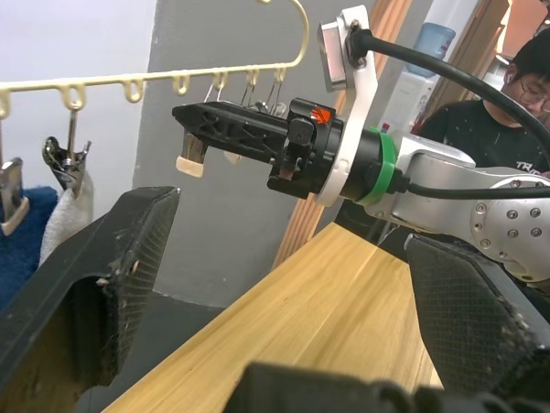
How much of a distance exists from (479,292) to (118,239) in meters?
0.073

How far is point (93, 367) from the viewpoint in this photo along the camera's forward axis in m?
0.068

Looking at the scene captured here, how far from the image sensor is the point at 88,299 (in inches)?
2.43

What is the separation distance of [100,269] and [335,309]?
1.553ft

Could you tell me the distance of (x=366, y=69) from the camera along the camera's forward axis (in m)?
0.194

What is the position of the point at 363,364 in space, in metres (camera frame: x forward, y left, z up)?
(0.418, -0.103, -0.184)

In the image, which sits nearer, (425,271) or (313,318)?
(425,271)

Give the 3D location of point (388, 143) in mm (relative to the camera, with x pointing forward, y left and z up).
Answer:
(215, -68, 38)

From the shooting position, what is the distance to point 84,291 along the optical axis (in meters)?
0.061

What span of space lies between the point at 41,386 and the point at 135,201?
0.039m

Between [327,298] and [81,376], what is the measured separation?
480mm

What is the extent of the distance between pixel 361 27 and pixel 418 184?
3.80 inches

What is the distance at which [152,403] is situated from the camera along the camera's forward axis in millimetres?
329

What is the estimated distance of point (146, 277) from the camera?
0.250 feet

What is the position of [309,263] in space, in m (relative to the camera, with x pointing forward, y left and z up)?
(0.595, -0.057, -0.094)

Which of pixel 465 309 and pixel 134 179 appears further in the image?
pixel 134 179

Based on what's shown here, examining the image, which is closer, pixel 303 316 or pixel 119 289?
pixel 119 289

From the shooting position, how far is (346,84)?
0.657ft

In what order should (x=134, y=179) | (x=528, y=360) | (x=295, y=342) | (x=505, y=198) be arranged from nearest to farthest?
(x=528, y=360) → (x=505, y=198) → (x=295, y=342) → (x=134, y=179)

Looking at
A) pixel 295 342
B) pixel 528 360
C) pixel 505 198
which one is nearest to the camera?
pixel 528 360

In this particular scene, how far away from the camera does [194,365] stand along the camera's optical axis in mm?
377

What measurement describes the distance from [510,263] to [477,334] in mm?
181

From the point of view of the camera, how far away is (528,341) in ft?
0.205
